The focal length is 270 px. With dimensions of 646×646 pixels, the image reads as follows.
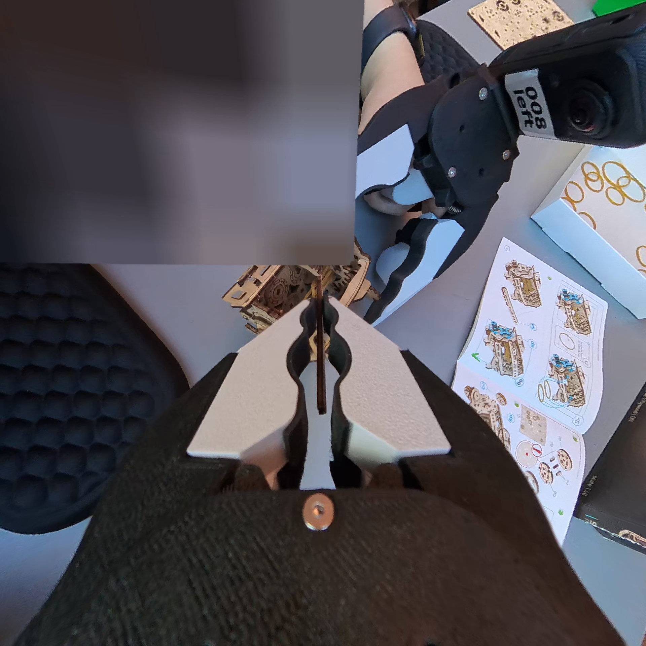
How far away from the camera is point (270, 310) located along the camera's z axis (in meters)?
0.15

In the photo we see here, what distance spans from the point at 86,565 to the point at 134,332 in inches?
6.68

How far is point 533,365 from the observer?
0.26 m

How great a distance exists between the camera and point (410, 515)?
5.0 centimetres

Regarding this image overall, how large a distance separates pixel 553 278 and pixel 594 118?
224 mm

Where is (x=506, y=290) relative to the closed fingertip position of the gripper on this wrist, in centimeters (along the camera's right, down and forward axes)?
(18.9, -2.0, 12.3)

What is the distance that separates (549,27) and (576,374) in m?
0.50

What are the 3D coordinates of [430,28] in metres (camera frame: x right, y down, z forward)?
(0.126, -0.345, 0.318)

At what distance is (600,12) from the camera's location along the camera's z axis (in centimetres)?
44.3

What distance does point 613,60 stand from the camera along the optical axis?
0.10 meters

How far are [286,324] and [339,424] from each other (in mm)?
50

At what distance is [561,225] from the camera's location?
290 mm

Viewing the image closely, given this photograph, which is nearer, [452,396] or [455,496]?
[455,496]

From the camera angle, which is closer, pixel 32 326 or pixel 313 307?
pixel 313 307

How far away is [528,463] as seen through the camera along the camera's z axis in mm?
235

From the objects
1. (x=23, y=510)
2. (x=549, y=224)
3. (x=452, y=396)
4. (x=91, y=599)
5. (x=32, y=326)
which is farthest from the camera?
(x=549, y=224)

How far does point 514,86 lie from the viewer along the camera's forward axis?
0.487 ft

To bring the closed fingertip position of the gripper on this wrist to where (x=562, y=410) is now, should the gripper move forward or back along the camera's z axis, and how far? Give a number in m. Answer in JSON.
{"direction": "forward", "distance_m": 0.100}

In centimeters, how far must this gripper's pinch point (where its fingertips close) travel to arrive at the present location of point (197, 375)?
11.9

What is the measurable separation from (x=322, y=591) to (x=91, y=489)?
0.19 m

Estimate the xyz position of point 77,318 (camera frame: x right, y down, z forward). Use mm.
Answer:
(-163, -3, 180)

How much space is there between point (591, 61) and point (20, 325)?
0.32 meters

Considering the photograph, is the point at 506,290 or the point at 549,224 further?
the point at 549,224

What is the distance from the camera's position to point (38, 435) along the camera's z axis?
163mm

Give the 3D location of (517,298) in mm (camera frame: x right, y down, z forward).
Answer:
(198, -25, 277)

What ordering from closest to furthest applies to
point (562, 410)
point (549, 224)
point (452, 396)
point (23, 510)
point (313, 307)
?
point (452, 396)
point (313, 307)
point (23, 510)
point (562, 410)
point (549, 224)

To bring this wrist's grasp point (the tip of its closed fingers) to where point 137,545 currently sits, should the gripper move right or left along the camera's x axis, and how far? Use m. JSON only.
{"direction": "left", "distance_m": 0.032}
